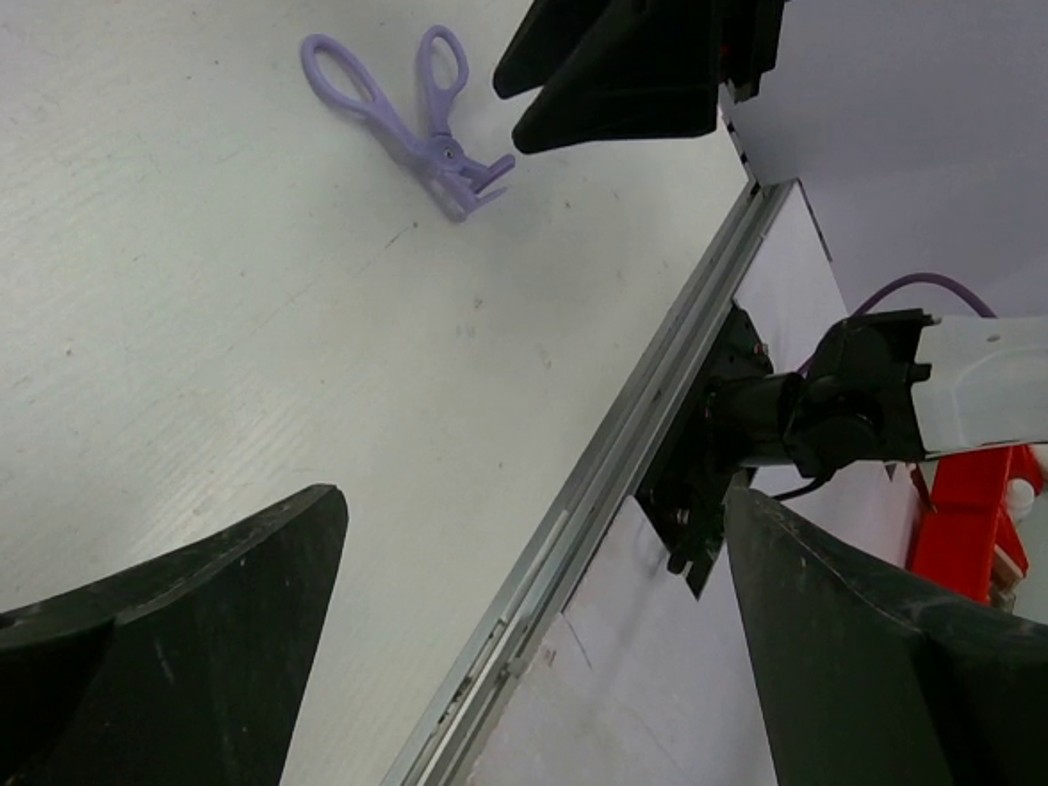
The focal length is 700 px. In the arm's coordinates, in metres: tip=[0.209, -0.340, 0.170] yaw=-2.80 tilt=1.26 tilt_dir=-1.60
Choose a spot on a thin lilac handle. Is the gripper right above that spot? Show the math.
Thin lilac handle: pixel (437, 97)
Spot straight below the gripper: (224, 528)
Gap right in the picture ≈ 0.075 m
Gap up in the picture ≈ 0.210 m
Picture right, in the arm's axes = (cos(yaw), sin(yaw)) = (cos(-2.80), sin(-2.80)) = (-0.942, -0.335)
Picture up, in the arm's axes = (-sin(yaw), cos(yaw)) = (0.335, -0.942)
Move = gap right × picture right + gap up × picture up = 0.075 × (-0.942, -0.335) + 0.210 × (0.335, -0.942) = (0.000, -0.223) m
Goal = tip + move = (0.209, -0.340) + (0.000, -0.223) = (0.209, -0.563) m
Distance to move = √(0.000² + (-0.223)²) = 0.223 m
Lined up (within 0.02 m)? 0.223 ≥ 0.02, so no
